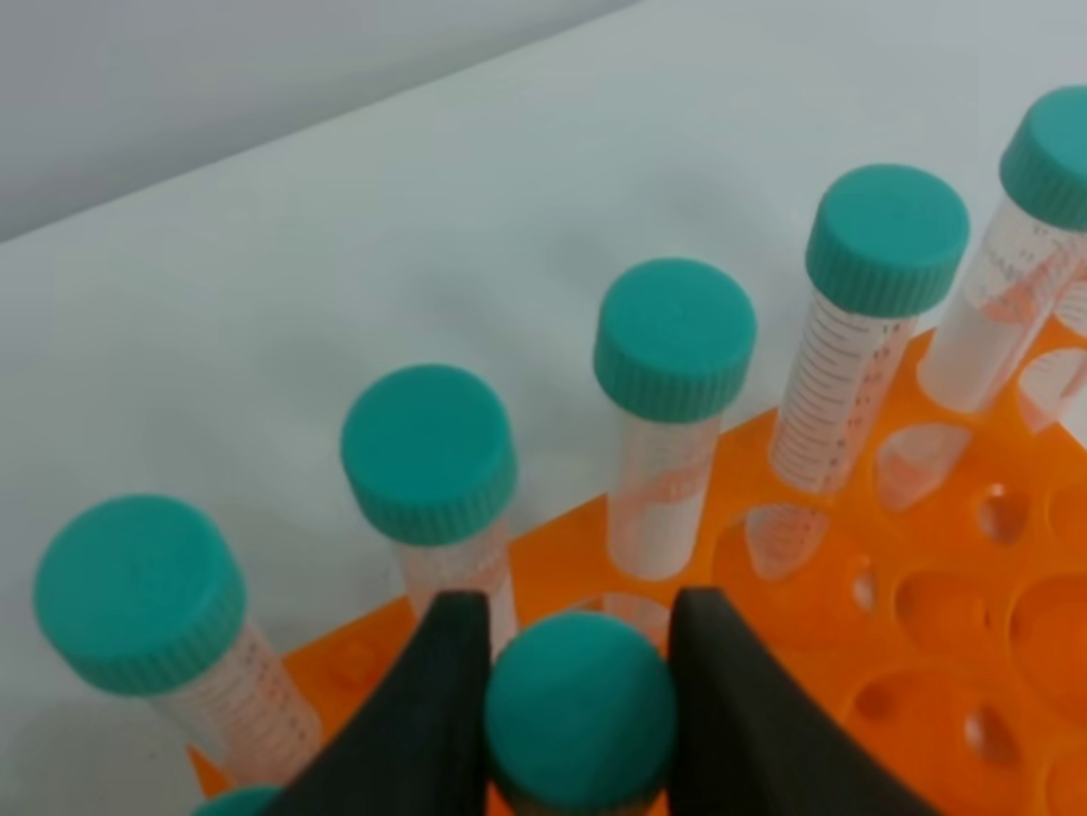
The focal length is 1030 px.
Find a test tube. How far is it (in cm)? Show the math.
Location: (580, 714)
Endpoints: (484, 712), (675, 712)
Size in the image = 675 - 484 = 191 px
Real size ≈ 1.9 cm
Depth = focal length · real size / size in the image = 1030 · 1.9 / 191 = 10.2 cm
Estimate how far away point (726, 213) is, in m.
0.314
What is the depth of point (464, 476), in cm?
12.4
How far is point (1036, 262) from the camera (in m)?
0.162
